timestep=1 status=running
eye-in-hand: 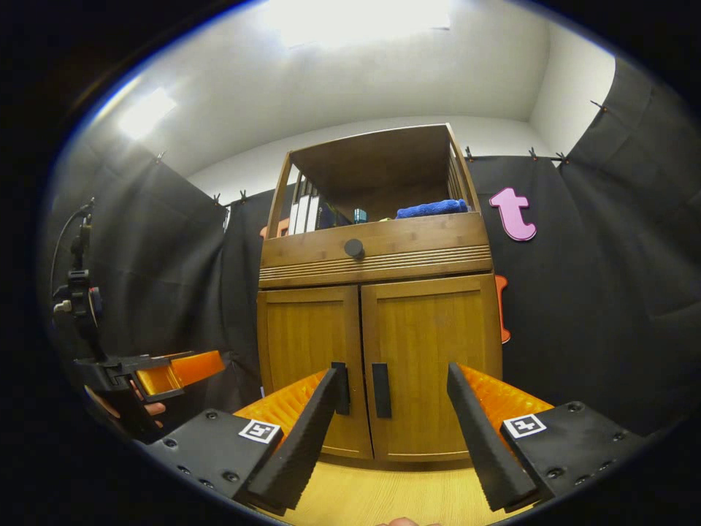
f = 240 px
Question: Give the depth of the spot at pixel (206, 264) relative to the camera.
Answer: 46.5 inches

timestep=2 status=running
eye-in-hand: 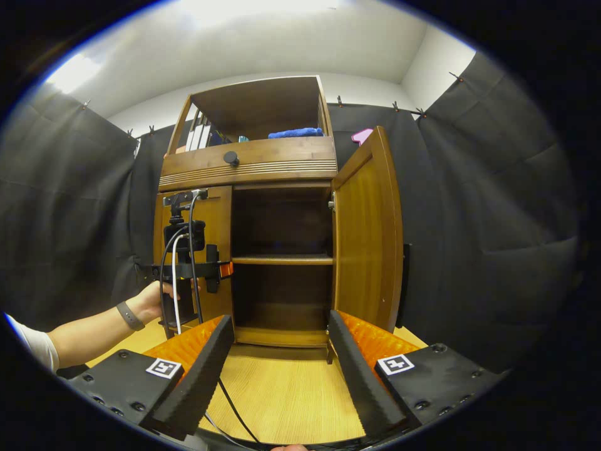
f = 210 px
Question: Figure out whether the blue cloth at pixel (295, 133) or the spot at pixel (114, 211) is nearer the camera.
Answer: the blue cloth at pixel (295, 133)

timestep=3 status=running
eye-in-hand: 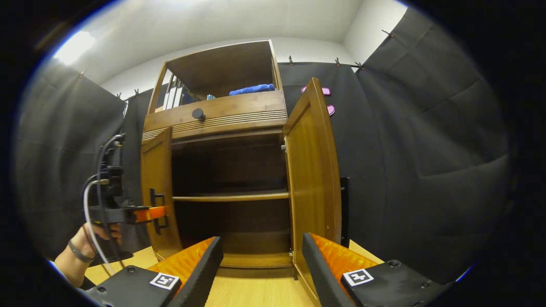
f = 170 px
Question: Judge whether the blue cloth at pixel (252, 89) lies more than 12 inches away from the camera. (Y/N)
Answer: Y

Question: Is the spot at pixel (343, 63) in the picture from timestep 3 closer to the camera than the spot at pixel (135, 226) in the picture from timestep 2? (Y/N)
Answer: N

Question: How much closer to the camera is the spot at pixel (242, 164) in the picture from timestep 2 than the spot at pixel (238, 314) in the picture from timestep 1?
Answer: 24.2 inches

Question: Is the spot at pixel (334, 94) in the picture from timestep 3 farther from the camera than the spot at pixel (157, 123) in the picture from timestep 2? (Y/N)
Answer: N

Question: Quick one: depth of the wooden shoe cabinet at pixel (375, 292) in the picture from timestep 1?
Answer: 19.3 inches

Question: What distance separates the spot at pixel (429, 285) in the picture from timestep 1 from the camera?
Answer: 17.9 inches

